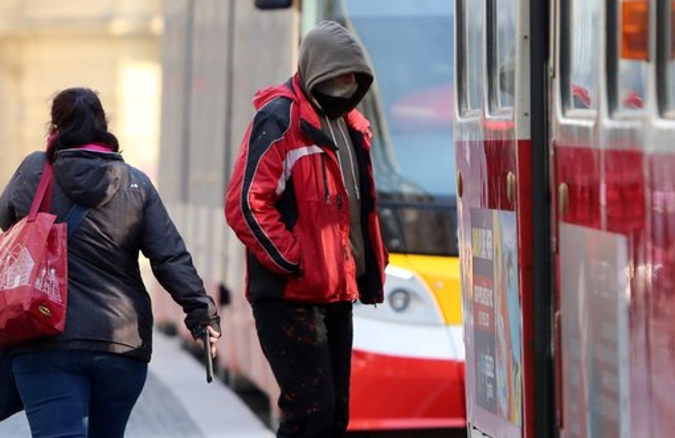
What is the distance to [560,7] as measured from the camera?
11.7 m

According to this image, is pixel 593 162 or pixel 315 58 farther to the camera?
pixel 315 58

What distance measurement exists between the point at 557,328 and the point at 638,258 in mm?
1700

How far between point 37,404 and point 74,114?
933 mm

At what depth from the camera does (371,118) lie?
23.1 meters

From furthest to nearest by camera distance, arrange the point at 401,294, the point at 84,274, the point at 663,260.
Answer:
the point at 401,294 → the point at 84,274 → the point at 663,260

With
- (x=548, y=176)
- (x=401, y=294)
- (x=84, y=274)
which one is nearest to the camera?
(x=548, y=176)

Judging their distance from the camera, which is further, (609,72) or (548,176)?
(548,176)

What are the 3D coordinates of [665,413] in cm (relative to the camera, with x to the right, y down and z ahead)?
(66, 39, 944)

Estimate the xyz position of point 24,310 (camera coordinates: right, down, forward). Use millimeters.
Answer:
(-955, 279, 14205)

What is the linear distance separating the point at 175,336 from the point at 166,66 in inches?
101

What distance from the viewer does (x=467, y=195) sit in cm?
1427

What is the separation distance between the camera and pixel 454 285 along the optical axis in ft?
74.7

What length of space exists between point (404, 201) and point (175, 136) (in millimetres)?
17617

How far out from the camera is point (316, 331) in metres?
15.5

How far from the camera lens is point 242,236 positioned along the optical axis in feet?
50.6

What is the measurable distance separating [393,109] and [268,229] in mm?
8018

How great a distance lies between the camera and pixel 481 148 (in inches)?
543

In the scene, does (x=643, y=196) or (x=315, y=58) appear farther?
(x=315, y=58)

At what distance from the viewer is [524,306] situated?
1267cm

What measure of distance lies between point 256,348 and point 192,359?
1167 cm

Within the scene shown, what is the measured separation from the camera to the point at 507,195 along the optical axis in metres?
13.0

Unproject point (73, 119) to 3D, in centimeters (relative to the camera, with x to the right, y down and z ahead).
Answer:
(-84, -31, 1477)
